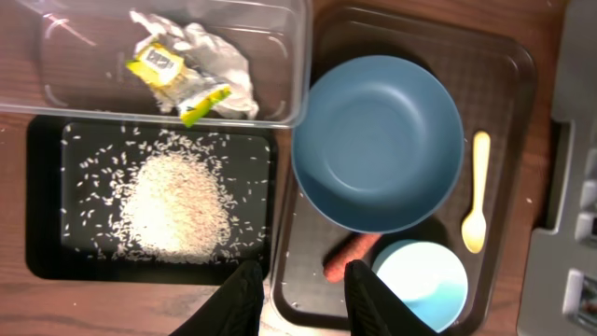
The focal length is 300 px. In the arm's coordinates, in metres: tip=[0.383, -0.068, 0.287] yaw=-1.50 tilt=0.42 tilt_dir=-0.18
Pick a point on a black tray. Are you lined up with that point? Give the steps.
Black tray: at (46, 202)
Spot straight below the gripper: (275, 182)
Error right in the picture ≈ -0.265 m
Error up in the picture ≈ -0.020 m
Picture right, in the arm's axes = (cos(yaw), sin(yaw)) = (cos(-1.50), sin(-1.50)) = (0.071, -0.997)
Picture up, in the arm's axes = (-sin(yaw), cos(yaw)) = (0.997, 0.071)
Move = error right × picture right + error up × picture up = -0.265 × (0.071, -0.997) + (-0.020) × (0.997, 0.071) = (-0.039, 0.263) m
New position = tip + move = (0.383, -0.068) + (-0.039, 0.263) = (0.344, 0.195) m
Distance to move = √((-0.039)² + 0.263²) = 0.266 m
Lined up (within 0.02 m)? 0.266 ≥ 0.02, so no
